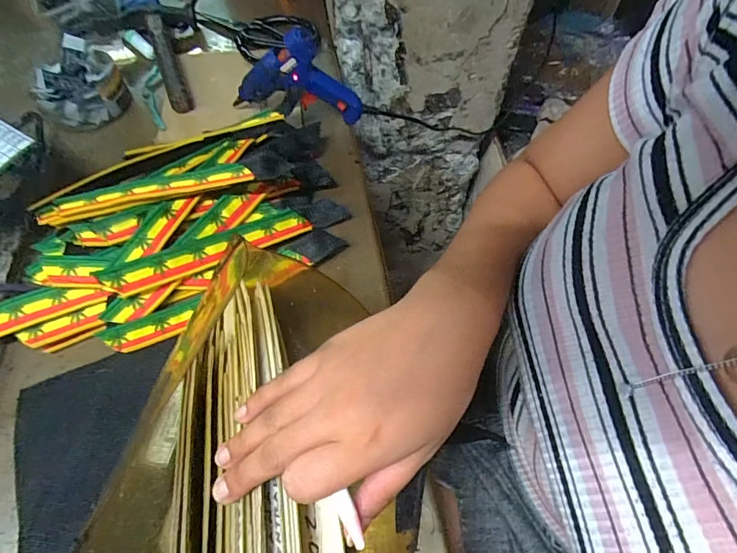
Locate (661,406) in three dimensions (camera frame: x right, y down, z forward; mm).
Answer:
(119, 53, 167)

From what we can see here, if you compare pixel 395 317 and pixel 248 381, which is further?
pixel 248 381

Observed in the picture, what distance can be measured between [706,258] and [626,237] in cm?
3.5

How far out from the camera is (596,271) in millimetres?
198

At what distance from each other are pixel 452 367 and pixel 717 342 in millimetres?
103

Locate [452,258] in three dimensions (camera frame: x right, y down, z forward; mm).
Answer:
(49, -11, 239)

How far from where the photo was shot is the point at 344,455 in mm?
186

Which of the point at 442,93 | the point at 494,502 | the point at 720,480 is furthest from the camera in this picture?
the point at 442,93

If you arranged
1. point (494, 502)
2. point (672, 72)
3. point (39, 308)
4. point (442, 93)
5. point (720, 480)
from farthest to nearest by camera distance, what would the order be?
point (442, 93) → point (494, 502) → point (39, 308) → point (672, 72) → point (720, 480)

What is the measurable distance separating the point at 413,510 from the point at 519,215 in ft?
0.66

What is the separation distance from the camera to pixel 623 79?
23.9cm

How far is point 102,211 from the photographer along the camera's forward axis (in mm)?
356

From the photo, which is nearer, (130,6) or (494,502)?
(494,502)

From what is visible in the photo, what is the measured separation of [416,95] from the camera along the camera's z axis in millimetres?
508

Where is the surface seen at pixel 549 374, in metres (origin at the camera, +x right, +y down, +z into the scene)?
(0.095, 0.051, 0.215)

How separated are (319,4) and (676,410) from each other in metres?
0.72

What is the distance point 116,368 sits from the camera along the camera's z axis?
0.33 metres

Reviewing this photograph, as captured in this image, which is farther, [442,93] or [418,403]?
[442,93]

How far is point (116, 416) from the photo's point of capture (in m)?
0.31

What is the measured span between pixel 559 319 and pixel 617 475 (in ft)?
0.24

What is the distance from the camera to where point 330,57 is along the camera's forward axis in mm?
530

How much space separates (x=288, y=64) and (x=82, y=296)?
28.7 centimetres

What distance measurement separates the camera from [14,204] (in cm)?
38.2
